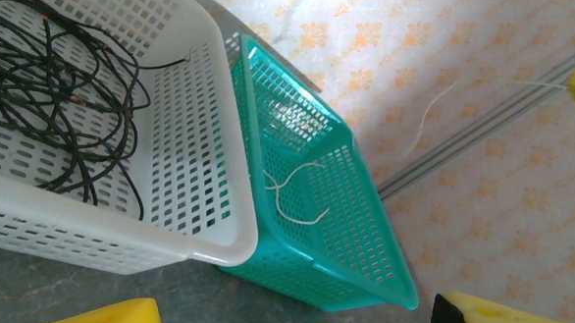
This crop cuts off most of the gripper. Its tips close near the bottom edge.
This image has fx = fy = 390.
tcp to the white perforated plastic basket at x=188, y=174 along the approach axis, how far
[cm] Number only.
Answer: 23.0
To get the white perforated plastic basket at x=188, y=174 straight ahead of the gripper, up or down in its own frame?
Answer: down
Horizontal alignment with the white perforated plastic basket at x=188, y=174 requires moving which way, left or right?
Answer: left
